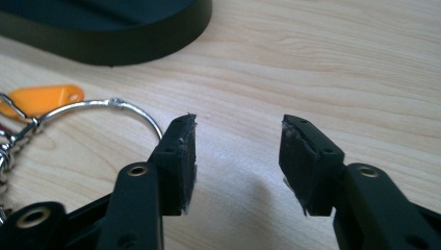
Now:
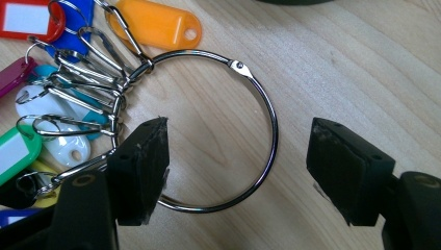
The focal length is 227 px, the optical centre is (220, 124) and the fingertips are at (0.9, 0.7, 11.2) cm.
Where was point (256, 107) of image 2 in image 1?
[140, 126]
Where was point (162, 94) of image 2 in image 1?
[52, 145]
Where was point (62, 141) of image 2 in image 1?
out of view
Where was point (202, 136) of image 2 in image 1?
[95, 166]
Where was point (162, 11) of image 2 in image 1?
[47, 89]
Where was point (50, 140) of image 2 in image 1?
out of view
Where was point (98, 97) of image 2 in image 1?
out of view
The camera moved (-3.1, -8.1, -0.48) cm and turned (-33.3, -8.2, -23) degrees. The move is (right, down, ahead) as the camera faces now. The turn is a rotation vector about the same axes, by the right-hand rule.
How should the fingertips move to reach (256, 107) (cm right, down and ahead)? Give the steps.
In image 1: (140, 126)
Lens distortion: small
With the camera's turn undone = (140, 126) rotated by (33.3, 8.2, 23) degrees = (198, -49)
Shift in y = -49 - 107 = -156 px
Pixels from centre = -49 - 124 = -173 px
Depth = (focal length * move down - pixels from centre * move ahead) / shift = (227 * (-8.1) - (-173) * (-0.48)) / (-156) = (-1838.7 - 83.04) / (-156) = -1921.74 / (-156) = 12.3 cm
Right of the camera = (x - centre x) * depth / focal length = (256 - 220) * 12.3 / 227 = 2.0 cm
Down from the camera = (y - centre y) * depth / focal length = (107 - 124) * 12.3 / 227 = -0.9 cm
From the fingertips = (right, down, depth) - fingertips = (2.0, -0.9, 12.3) - (0.9, 0.7, 11.2) = (1.1, -1.6, 1.1) cm
Between the fingers? maybe
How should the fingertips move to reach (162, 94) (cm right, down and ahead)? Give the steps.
In image 1: (52, 145)
Lens distortion: small
With the camera's turn undone = (52, 145) rotated by (33.3, 8.2, 23) degrees = (102, -63)
Shift in y = -63 - 94 = -157 px
Pixels from centre = -63 - 124 = -187 px
Depth = (focal length * move down - pixels from centre * move ahead) / shift = (227 * (-8.1) - (-187) * (-0.48)) / (-157) = (-1838.7 - 89.76) / (-157) = -1928.46 / (-157) = 12.3 cm
Right of the camera = (x - centre x) * depth / focal length = (162 - 220) * 12.3 / 227 = -3.1 cm
Down from the camera = (y - centre y) * depth / focal length = (94 - 124) * 12.3 / 227 = -1.6 cm
From the fingertips = (right, down, depth) - fingertips = (-3.1, -1.6, 12.3) - (0.9, 0.7, 11.2) = (-4.0, -2.3, 1.1) cm
Between the fingers? no
